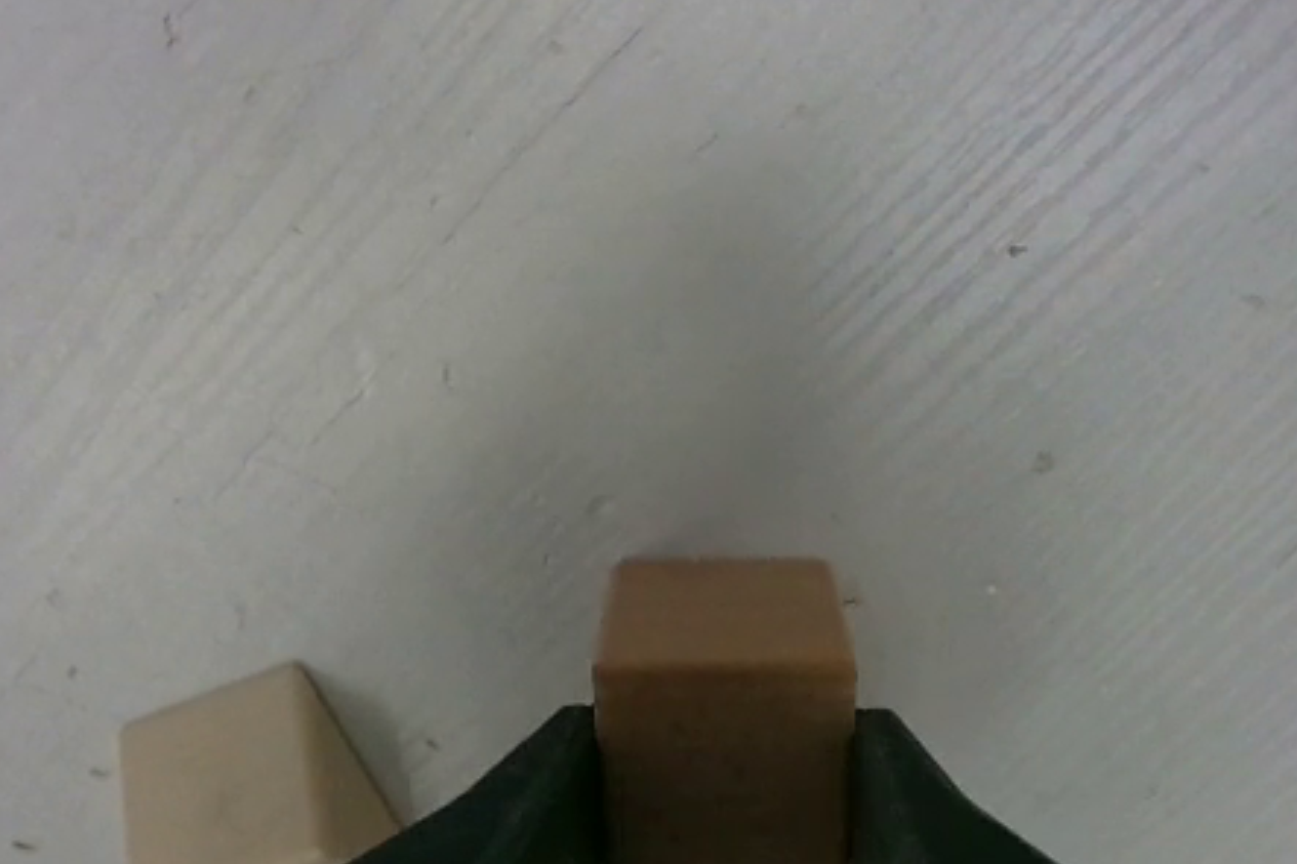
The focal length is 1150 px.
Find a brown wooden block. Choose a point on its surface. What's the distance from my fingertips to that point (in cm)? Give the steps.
Where the fingertips would meet: pixel (716, 786), depth ≈ 14.8 cm
Brown wooden block: pixel (724, 678), depth ≈ 13.0 cm
Ahead = object depth - fingertip depth = 13.0 - 14.8 = -1.8 cm
Right of the fingertips ≈ 0.2 cm
Down from the fingertips ≈ -1.5 cm
Straight-line distance = sqrt(ahead^2 + right^2 + down^2) = sqrt((-1.8)^2 + 0.2^2 + (-1.5)^2) = 2.4 cm
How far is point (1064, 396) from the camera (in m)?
0.160
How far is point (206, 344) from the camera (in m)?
0.148
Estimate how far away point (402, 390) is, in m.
0.153
